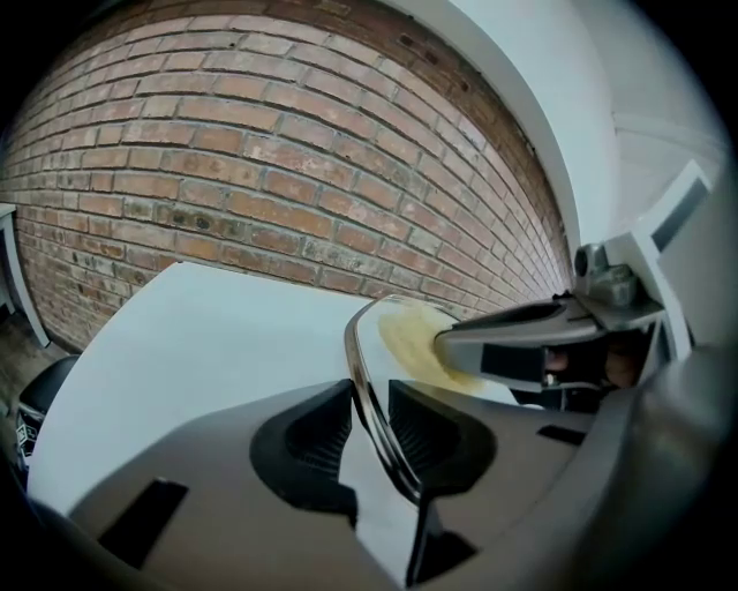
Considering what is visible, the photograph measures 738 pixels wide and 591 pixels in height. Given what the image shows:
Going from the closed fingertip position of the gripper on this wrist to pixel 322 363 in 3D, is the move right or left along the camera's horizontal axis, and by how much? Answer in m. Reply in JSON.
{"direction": "left", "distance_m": 0.062}

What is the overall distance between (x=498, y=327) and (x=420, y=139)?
462 mm

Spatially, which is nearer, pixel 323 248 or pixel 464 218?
pixel 323 248

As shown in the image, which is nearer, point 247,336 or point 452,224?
point 247,336

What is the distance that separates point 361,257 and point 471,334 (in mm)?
374

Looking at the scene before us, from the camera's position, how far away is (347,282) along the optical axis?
46.5 centimetres

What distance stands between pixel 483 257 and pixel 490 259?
0.162 ft

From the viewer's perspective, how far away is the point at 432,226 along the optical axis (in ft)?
1.51

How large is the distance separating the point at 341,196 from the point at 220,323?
332mm

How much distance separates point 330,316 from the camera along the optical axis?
10.69 inches

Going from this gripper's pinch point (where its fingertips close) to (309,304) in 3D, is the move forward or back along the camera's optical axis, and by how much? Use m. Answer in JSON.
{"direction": "forward", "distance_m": 0.167}

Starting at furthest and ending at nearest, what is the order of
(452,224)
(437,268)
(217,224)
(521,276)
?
1. (521,276)
2. (437,268)
3. (452,224)
4. (217,224)

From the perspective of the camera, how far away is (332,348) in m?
0.22

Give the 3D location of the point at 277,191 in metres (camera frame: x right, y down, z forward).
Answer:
(-0.188, -0.216, 0.305)

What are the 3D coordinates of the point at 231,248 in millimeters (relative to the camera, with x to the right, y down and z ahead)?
(-309, -106, 328)

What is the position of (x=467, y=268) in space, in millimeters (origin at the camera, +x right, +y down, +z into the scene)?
(364, -100, 587)

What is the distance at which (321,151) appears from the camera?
292 millimetres

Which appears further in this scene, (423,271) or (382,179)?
(423,271)

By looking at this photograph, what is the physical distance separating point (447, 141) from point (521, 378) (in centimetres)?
53.6

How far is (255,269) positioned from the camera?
0.37 m

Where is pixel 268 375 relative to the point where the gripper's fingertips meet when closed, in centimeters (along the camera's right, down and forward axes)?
(-10.7, 2.6, 4.0)

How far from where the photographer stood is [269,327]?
201 mm

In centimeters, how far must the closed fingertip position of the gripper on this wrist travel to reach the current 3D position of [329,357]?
11.3

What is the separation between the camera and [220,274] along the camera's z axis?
0.23 m

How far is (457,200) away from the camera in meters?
0.44

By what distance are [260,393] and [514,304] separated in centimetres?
125.0

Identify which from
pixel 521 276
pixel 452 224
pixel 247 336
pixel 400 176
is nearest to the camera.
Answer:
pixel 247 336
